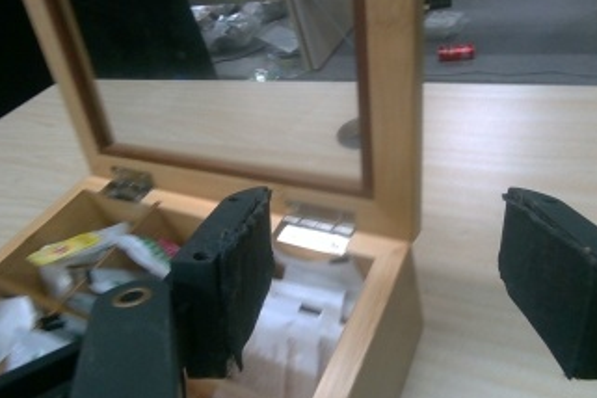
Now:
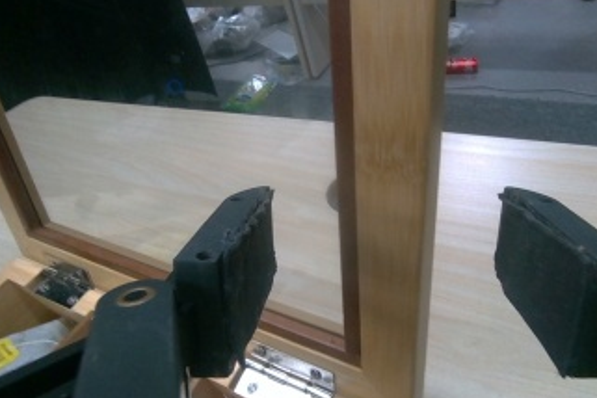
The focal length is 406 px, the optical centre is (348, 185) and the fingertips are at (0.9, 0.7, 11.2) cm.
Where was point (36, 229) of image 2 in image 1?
[106, 147]
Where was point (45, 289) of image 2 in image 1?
[114, 194]
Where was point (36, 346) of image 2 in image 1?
[111, 235]
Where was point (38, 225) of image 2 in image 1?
[107, 145]
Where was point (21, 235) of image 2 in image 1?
[93, 155]
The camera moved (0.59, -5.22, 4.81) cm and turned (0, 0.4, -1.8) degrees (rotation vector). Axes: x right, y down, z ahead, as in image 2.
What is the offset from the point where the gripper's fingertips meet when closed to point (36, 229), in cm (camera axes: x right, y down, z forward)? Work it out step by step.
In image 1: (106, 147)
Lens distortion: small
With the camera's turn undone = (106, 147) rotated by (0, -0.4, 1.8) degrees = (103, 139)
Parallax in y = 139 − 229 = -90 px
Pixels from centre = 139 − 185 = -46 px
Depth = (focal length × move down − pixels from centre × move ahead) / parallax = (406 × (-5.22) − (-46) × 4.81) / (-90) = (-2119.32 − (-221.26)) / (-90) = -1898.06 / (-90) = 21.1 cm
Right of the camera ≈ -16.4 cm
Down from the camera ≈ 2.3 cm
Offset = (right, down, depth) − fingertips = (-16.4, 2.3, 21.1) − (0.9, 0.7, 11.2) = (-17.3, 1.6, 9.9) cm
Between the fingers? no
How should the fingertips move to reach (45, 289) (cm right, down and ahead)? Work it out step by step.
In image 1: (114, 194)
Lens distortion: small
With the camera's turn undone = (114, 194) rotated by (0, -0.4, 1.8) degrees = (110, 187)
Parallax in y = 187 − 289 = -102 px
Pixels from centre = 187 − 185 = 2 px
Depth = (focal length × move down − pixels from centre × move ahead) / parallax = (406 × (-5.22) − 2 × 4.81) / (-102) = (-2119.32 − 9.62) / (-102) = -2128.94 / (-102) = 20.9 cm
Right of the camera ≈ -15.8 cm
Down from the camera ≈ 5.4 cm
Offset = (right, down, depth) − fingertips = (-15.8, 5.4, 20.9) − (0.9, 0.7, 11.2) = (-16.7, 4.7, 9.7) cm
Between the fingers? no
